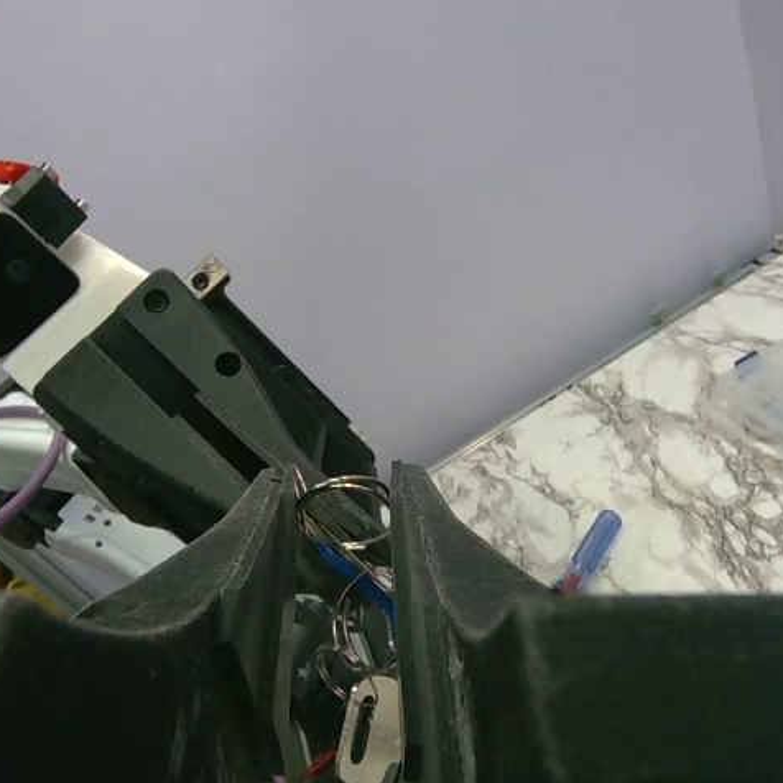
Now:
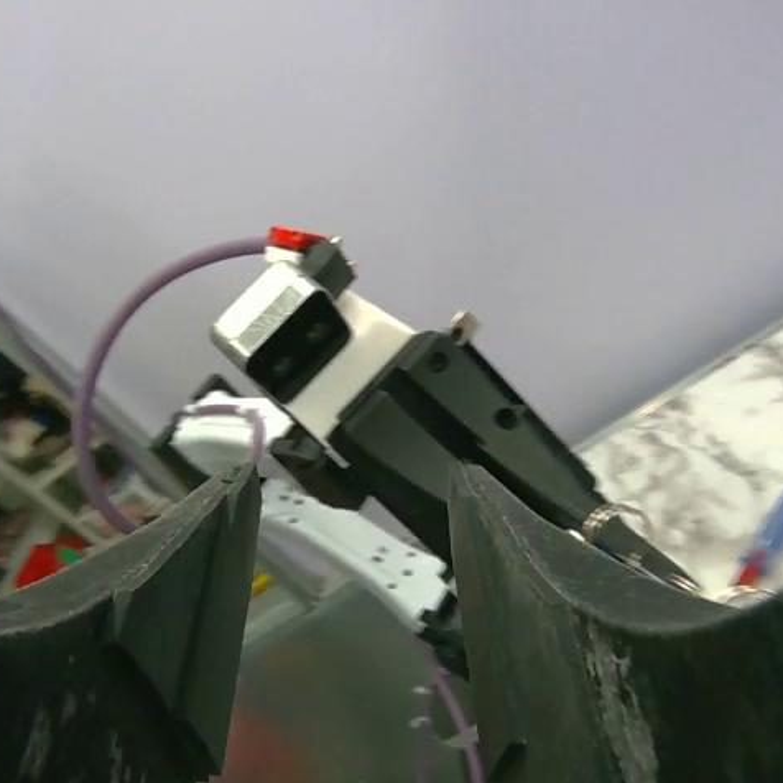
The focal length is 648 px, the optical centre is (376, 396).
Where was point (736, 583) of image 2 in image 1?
hidden
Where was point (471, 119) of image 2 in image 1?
[313, 144]
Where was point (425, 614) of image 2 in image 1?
hidden
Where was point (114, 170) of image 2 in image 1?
out of view
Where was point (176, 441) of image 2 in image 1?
out of view
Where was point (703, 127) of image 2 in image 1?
[528, 179]
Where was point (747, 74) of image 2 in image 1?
[565, 137]
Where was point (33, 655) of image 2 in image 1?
on the gripper
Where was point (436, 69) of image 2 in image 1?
[280, 90]
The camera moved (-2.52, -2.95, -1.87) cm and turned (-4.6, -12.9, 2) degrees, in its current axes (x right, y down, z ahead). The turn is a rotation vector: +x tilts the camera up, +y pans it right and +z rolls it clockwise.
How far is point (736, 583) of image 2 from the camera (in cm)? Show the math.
In image 1: hidden, so can't triangulate
Depth: about 56.6 cm
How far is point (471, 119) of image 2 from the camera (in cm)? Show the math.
In image 1: (313, 144)
Lens distortion: small
Corrected for the turn = (313, 144) rotated by (4.6, 12.9, -2) degrees = (450, 81)
Shift in y = 81 - 119 = -38 px
Pixels from centre = 81 - 396 = -315 px
Depth = (focal length * move down - pixels from centre * move ahead) / shift = (648 * (-2.95) - (-315) * (-1.87)) / (-38) = (-1911.6 - 589.05) / (-38) = -2500.65 / (-38) = 65.8 cm
